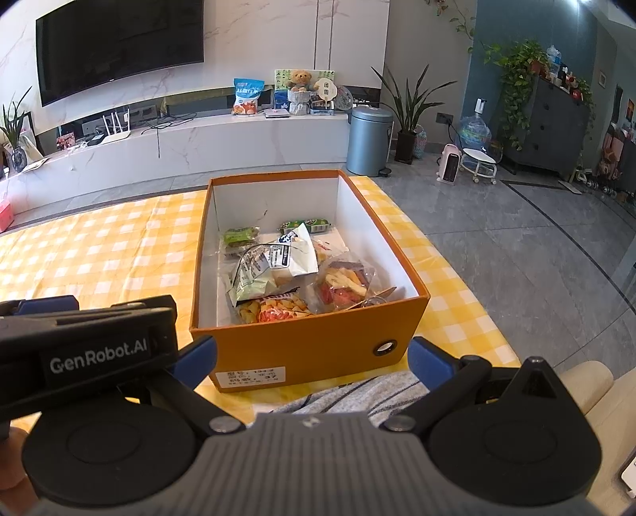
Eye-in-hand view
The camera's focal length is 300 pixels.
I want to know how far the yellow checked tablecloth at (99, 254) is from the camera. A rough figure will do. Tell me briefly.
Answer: It's about 0.4 metres away.
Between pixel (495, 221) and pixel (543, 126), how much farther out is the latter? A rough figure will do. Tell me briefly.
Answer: That's about 0.4 metres.
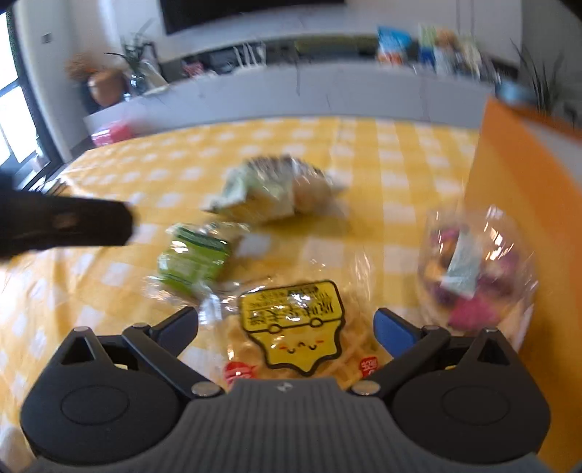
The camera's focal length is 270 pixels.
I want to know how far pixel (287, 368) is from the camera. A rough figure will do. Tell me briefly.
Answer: It's about 0.1 metres away.
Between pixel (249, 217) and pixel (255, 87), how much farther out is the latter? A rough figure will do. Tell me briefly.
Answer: That's about 1.2 metres.
